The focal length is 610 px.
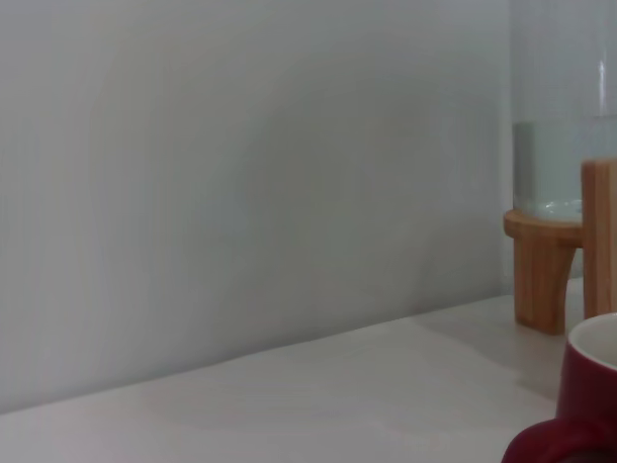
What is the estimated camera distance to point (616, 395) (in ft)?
0.63

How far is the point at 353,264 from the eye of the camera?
0.54 metres

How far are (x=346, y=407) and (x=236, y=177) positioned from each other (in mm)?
195

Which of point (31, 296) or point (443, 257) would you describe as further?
point (443, 257)

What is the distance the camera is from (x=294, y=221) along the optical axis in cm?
50.4

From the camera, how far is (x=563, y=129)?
0.37 m

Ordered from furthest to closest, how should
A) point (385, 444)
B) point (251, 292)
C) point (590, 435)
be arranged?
point (251, 292), point (385, 444), point (590, 435)

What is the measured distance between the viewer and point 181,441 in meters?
0.35

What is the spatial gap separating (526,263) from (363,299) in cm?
14.1

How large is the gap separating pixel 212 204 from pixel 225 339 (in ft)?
0.36

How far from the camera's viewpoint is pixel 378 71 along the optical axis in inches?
20.49

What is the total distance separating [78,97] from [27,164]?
0.182ft

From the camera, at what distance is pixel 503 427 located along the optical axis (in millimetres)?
343

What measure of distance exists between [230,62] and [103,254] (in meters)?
0.17

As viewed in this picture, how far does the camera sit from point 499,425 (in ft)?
1.14

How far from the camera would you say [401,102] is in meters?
0.54

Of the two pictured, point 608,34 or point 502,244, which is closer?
point 608,34

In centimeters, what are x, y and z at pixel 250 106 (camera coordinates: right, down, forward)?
(-4.5, -9.6, 47.2)

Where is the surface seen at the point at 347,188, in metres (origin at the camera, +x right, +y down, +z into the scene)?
(0.033, -0.037, 0.523)

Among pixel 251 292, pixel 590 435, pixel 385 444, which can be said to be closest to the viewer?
pixel 590 435

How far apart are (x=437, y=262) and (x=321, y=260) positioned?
124 mm

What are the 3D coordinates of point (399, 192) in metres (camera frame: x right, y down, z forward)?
(0.080, -0.035, 0.548)

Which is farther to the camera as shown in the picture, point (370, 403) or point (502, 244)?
point (502, 244)
